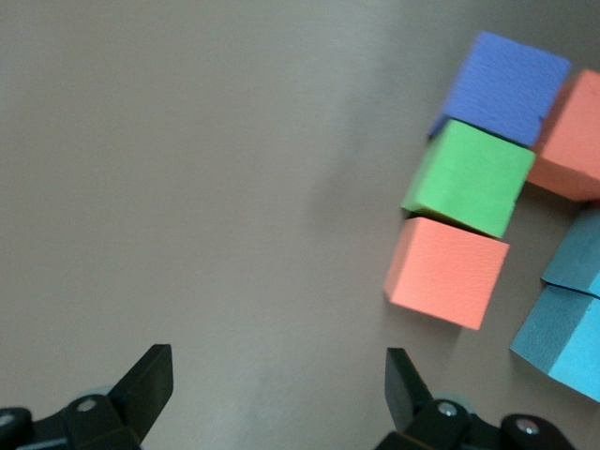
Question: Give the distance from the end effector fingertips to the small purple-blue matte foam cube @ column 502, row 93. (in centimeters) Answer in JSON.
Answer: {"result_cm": 21.5}

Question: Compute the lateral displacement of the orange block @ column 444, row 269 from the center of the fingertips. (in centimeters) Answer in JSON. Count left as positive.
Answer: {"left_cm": -10.2}

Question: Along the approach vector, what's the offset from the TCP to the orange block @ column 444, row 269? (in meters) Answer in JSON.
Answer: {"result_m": 0.073}

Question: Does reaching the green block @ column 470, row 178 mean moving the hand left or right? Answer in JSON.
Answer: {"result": "right"}

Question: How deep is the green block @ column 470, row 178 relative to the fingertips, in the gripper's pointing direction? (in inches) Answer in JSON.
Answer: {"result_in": 3.1}

